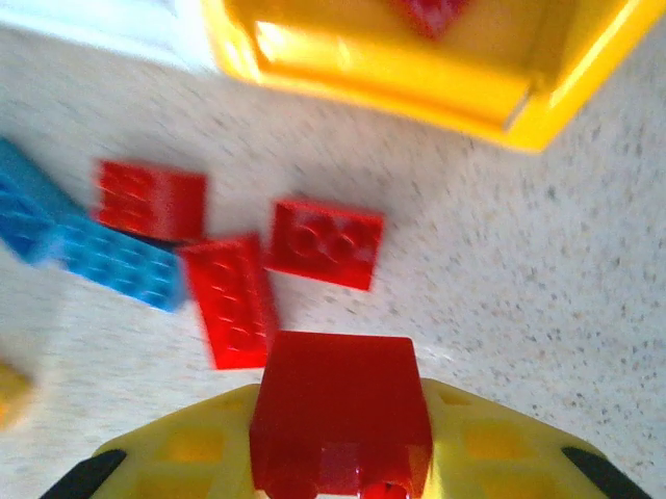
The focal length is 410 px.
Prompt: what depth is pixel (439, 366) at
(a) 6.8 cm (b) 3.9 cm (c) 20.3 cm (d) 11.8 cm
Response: (c)

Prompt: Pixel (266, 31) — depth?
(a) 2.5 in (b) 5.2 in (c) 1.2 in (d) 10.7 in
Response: (b)

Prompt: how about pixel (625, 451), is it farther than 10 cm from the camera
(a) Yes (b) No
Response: (a)

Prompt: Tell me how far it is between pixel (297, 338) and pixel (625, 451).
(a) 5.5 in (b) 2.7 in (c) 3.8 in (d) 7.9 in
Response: (d)

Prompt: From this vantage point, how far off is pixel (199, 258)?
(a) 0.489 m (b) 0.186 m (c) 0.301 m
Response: (b)

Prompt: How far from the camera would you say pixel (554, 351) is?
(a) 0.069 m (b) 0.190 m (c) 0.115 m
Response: (b)

